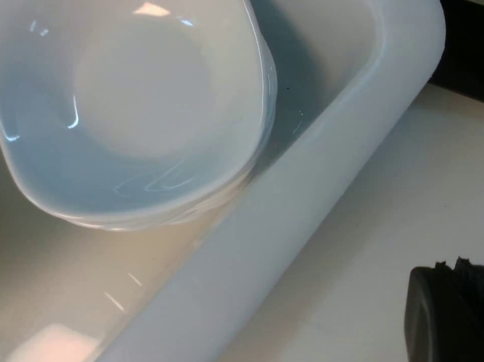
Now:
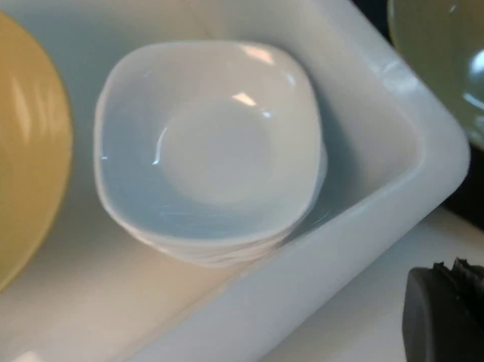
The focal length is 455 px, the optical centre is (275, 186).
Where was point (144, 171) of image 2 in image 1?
[65, 140]
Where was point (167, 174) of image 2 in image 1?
[93, 135]
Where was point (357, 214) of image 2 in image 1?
[316, 137]
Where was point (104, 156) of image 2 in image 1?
[11, 136]
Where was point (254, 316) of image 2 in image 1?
[223, 288]
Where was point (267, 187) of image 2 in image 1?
[213, 121]
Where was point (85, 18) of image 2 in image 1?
out of view
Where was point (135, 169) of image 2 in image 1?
[53, 139]
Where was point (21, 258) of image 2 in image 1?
out of view
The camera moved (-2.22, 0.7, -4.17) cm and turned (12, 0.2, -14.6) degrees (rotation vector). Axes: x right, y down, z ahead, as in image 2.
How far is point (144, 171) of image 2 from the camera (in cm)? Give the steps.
Match in image 1: (65, 140)
Lens distortion: small
Corrected for the turn = (65, 140) rotated by (-12, -0.2, 14.6) degrees = (72, 183)
Shift in x = 72 − 144 = -72 px
Pixels from centre = 72 − 275 = -203 px
Depth = (focal length × move right − pixels from centre × move ahead) ÷ shift = (455 × (-2.22) − (-203) × (-4.17)) ÷ (-72) = (-1010.1 − 846.51) ÷ (-72) = -1856.61 ÷ (-72) = 25.8 cm
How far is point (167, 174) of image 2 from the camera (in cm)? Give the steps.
Match in image 1: (93, 135)
Lens distortion: small
Corrected for the turn = (93, 135) rotated by (-12, -0.2, 14.6) degrees = (100, 186)
Shift in x = 100 − 167 = -67 px
Pixels from centre = 100 − 275 = -175 px
Depth = (focal length × move right − pixels from centre × move ahead) ÷ shift = (455 × (-2.22) − (-175) × (-4.17)) ÷ (-67) = (-1010.1 − 729.75) ÷ (-67) = -1739.85 ÷ (-67) = 26.0 cm
